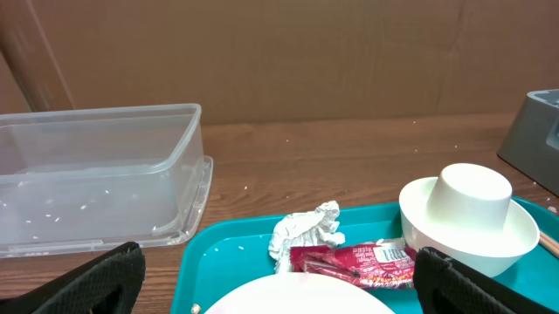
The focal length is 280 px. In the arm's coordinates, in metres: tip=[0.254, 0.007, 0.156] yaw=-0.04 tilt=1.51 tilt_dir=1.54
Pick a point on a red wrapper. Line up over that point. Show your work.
Red wrapper: pixel (373, 265)
Where the gripper would land: below the picture
Error right in the picture ≈ 0.085 m
Error up in the picture ≈ 0.121 m
Picture right, in the arm's axes = (cos(yaw), sin(yaw)) = (cos(-0.04), sin(-0.04)) = (0.999, -0.040)
Picture up, in the arm's axes = (-sin(yaw), cos(yaw)) = (0.040, 0.999)
Move = error right × picture right + error up × picture up = 0.085 × (0.999, -0.040) + 0.121 × (0.040, 0.999) = (0.090, 0.117) m
Target = tip + move = (0.254, 0.007) + (0.090, 0.117) = (0.344, 0.124) m
Distance to move = √(0.090² + 0.117²) = 0.148 m
Lined up before the move (within 0.02 m)? 0.148 ≥ 0.02, so no
